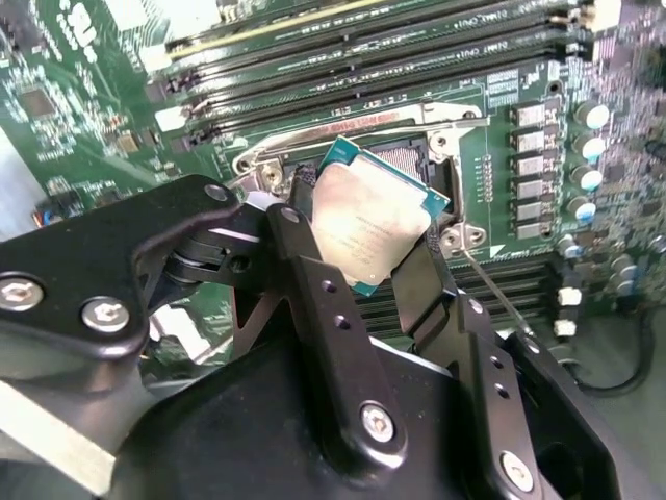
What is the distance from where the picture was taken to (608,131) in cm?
16.1

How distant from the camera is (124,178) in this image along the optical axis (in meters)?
0.183

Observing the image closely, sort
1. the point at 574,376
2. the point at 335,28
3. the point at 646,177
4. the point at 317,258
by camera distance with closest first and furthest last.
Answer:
the point at 317,258, the point at 335,28, the point at 646,177, the point at 574,376

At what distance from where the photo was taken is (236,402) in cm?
6.2

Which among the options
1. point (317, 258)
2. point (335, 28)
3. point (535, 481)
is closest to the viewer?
point (535, 481)

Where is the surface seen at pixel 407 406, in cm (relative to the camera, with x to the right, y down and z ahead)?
(1.4, 3.0, 7.7)

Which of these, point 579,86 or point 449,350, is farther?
point 579,86

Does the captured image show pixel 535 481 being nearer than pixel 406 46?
Yes

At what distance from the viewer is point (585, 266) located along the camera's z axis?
19.3cm

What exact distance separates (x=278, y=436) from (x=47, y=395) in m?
0.033

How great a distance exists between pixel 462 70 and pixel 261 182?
0.090 metres

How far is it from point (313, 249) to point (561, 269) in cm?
13.4

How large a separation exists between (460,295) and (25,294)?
0.108m

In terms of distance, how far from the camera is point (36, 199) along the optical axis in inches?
7.86

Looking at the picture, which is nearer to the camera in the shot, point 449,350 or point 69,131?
point 449,350

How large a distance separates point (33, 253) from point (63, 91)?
0.130m

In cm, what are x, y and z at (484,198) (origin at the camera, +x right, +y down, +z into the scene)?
(6.7, -2.1, 18.0)

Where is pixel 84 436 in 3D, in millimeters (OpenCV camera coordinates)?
(-34, 26, 56)

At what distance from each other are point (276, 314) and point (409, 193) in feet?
0.249

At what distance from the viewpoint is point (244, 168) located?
0.583 ft

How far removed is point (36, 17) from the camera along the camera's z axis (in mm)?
149

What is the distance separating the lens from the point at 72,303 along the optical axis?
6.1cm

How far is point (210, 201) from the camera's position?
0.102m
